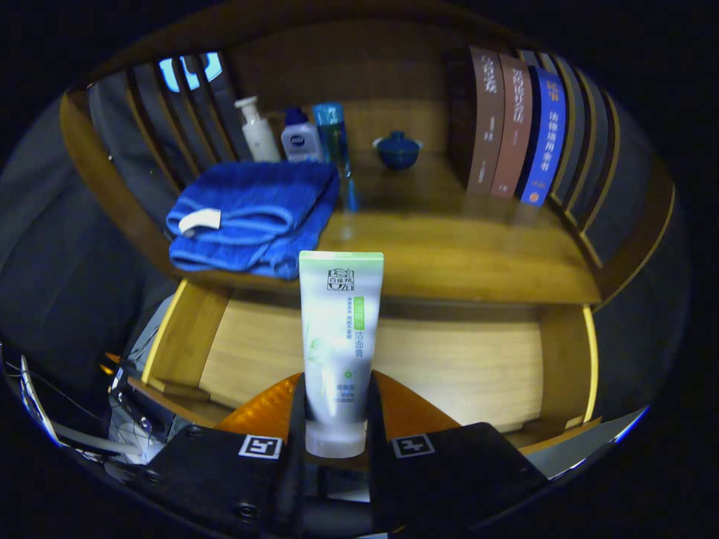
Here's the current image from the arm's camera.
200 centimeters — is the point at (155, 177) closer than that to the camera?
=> yes
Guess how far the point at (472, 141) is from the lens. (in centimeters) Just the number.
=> 24.8
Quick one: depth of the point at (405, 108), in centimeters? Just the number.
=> 33.4
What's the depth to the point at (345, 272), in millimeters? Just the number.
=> 119
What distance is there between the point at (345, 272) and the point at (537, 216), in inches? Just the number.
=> 12.1
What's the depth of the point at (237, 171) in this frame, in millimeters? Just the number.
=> 262
